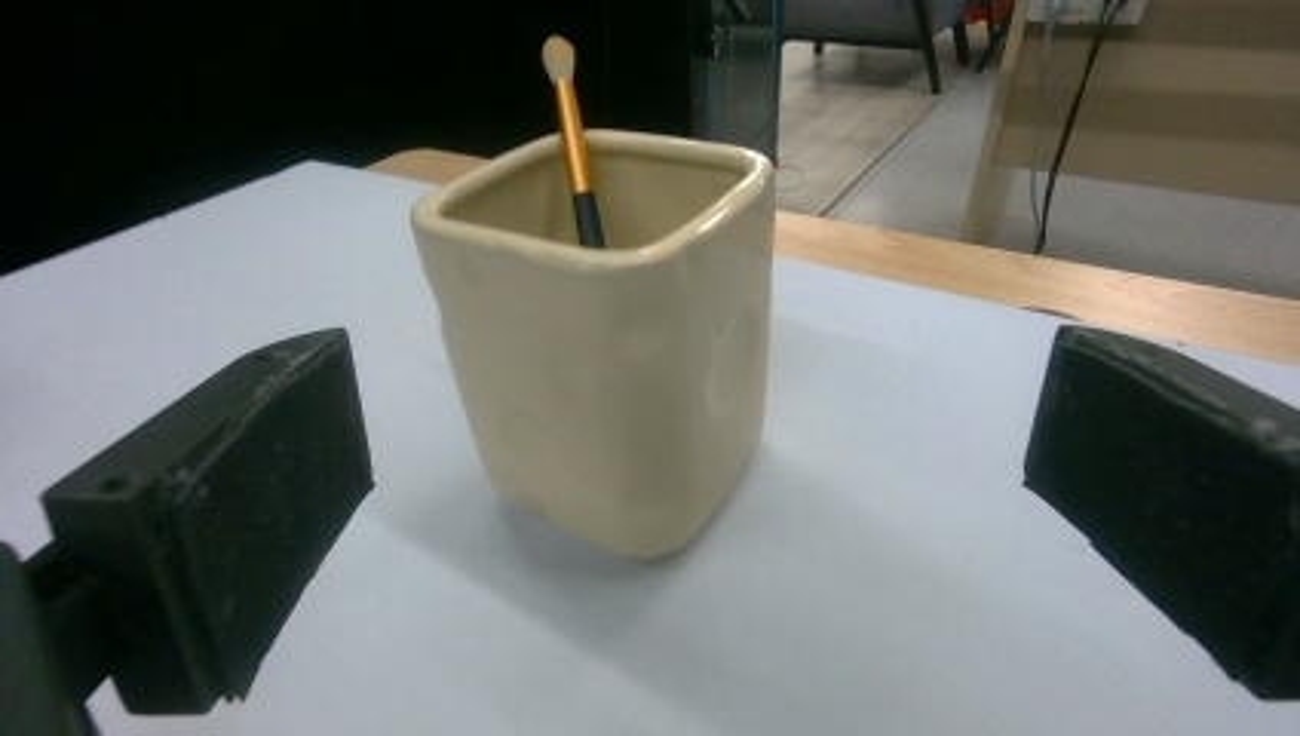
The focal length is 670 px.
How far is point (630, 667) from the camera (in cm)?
18.5
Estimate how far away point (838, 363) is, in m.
0.29
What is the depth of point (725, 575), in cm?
20.6
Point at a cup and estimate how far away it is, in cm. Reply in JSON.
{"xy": [614, 354], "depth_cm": 15.7}
